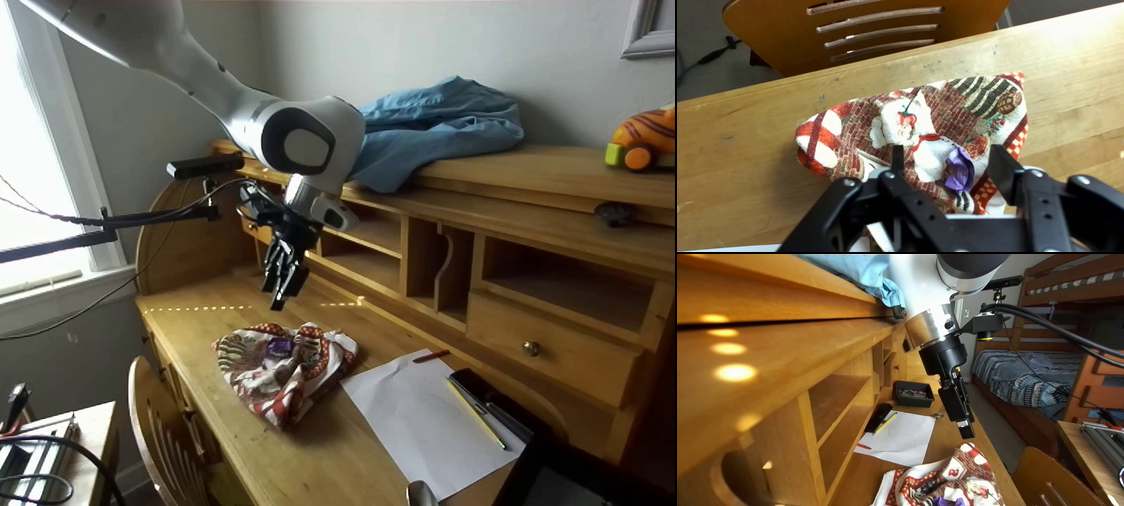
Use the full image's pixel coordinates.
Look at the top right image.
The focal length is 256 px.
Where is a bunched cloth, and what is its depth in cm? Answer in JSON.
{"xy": [859, 126], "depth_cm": 31.9}
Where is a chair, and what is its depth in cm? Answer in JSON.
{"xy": [872, 31], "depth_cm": 43.5}
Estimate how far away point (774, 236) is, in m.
0.32
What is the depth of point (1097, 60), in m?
0.40
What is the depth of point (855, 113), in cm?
31.7
